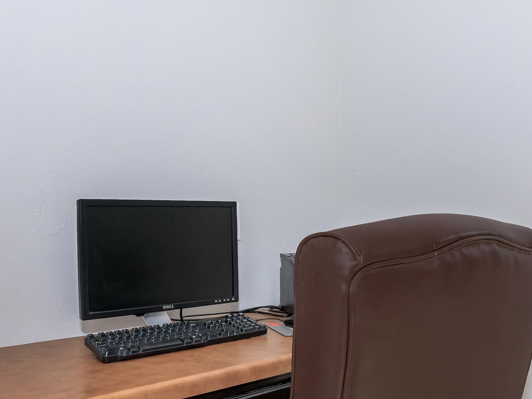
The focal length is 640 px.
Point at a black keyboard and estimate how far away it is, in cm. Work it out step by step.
Location: (171, 336)
Endpoints: (88, 346), (264, 326)
Size in pixels = sqrt((264 - 88)**2 + (346 - 326)**2) = 177 px
Physical size ~ 41.1 cm
Distance = focal length * physical size / size in pixels = 640 * 41.1 / 177 = 148.6 cm
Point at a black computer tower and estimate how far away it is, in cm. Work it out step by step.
Location: (286, 281)
Endpoints: (286, 310), (287, 252)
Size in pixels = sqrt((287 - 286)**2 + (310 - 252)**2) = 58 px
Physical size ~ 17.6 cm
Distance = focal length * physical size / size in pixels = 640 * 17.6 / 58 = 194.2 cm
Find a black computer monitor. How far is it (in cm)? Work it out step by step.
Location: (155, 255)
Endpoints: (80, 261), (237, 249)
Size in pixels = sqrt((237 - 80)**2 + (261 - 249)**2) = 157 px
Physical size ~ 40.1 cm
Distance = focal length * physical size / size in pixels = 640 * 40.1 / 157 = 163.5 cm
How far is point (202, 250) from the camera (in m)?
1.725
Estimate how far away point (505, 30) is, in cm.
171.6
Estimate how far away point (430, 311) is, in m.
0.925
